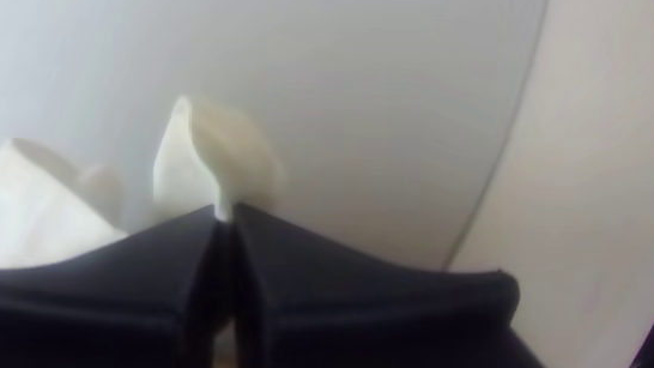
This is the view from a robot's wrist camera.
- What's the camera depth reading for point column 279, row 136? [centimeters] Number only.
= 70.2
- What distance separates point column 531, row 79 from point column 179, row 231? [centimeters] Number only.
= 85.1
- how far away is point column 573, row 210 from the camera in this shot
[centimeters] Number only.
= 92.3
